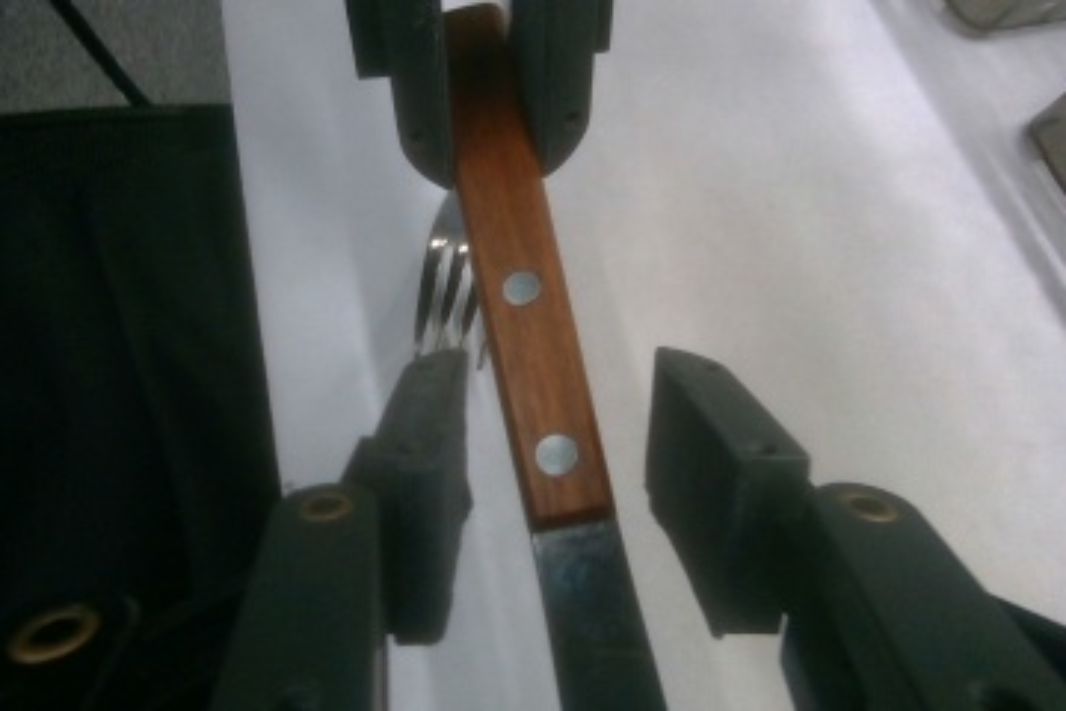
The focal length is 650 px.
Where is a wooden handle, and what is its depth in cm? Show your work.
Pixel: (519, 274)
Opposite edges: (476, 276), (557, 258)
Span in pixels = sqrt((557 - 476)^2 + (276 - 258)^2) = 83 px
True span: about 1.3 cm
Depth = focal length * true span / span in pixels = 650 * 1.3 / 83 = 10.2 cm
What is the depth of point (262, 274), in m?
0.159
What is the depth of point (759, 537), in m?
0.071
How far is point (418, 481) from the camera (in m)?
0.070
